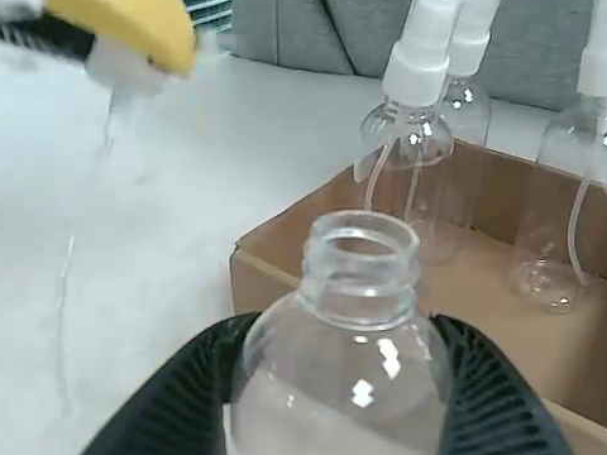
[request] Tell me the distance between the camera and the surface at (x=560, y=448).
(1) 0.320 m (2) 0.624 m (3) 0.084 m (4) 0.164 m
[reply] (3)
[request] Tell me the distance between the camera and the surface at (x=280, y=224).
(1) 0.274 m (2) 0.143 m
[reply] (1)
[request] Tell me the distance between the camera and the surface at (x=522, y=186).
(1) 0.332 m (2) 0.153 m (3) 0.723 m (4) 1.574 m
[reply] (1)
[request] Tell me the distance between the camera and the surface at (x=127, y=408).
(1) 0.157 m (2) 0.097 m
[reply] (2)
[request] Tell me the distance between the camera and the surface at (x=5, y=403).
(1) 0.139 m (2) 0.272 m (3) 0.072 m
[reply] (2)
[request] Tell me the distance between the camera and the surface at (x=197, y=140).
(1) 0.468 m (2) 0.273 m (3) 1.374 m (4) 0.801 m
[reply] (1)
